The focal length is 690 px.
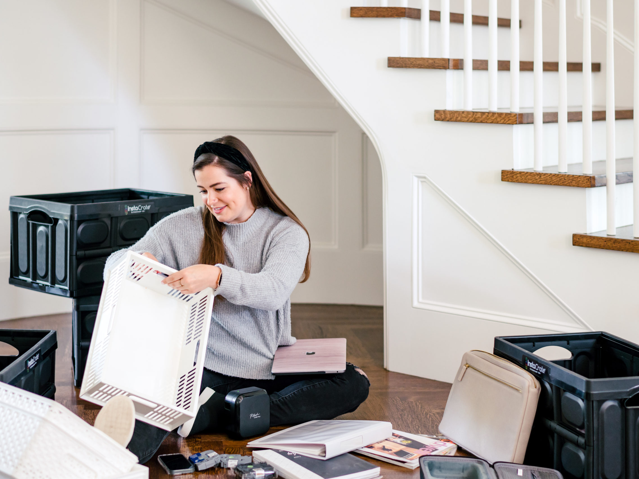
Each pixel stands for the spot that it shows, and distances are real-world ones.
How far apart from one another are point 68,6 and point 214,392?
2362mm

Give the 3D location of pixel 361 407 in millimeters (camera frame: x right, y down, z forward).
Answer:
(144, 580, 2390)

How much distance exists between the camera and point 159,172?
12.3 feet

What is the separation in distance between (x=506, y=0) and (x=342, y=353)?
212 cm

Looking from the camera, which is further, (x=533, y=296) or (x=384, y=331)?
(x=384, y=331)

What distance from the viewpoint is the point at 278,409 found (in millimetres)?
2093

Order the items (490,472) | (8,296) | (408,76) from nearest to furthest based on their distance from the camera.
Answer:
(490,472)
(408,76)
(8,296)

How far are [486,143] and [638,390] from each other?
1.14 metres

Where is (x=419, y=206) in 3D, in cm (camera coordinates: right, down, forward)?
(38, -13, 265)

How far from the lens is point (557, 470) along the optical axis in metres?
1.63

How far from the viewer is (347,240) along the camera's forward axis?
3.79m

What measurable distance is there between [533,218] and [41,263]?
1776mm

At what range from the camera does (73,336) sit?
8.47 ft

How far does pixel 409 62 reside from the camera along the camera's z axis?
2.55 metres

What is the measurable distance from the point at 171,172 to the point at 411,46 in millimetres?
1643

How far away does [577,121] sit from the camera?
2538 millimetres

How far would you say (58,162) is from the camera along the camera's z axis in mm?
3554

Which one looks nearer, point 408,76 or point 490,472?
point 490,472

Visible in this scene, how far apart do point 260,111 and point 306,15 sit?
113cm

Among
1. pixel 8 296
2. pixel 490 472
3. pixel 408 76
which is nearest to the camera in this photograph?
pixel 490 472

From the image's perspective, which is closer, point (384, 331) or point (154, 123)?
point (384, 331)

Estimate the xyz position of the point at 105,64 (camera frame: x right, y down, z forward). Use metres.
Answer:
(-1.12, -0.91, 3.59)

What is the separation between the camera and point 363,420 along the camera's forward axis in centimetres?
211
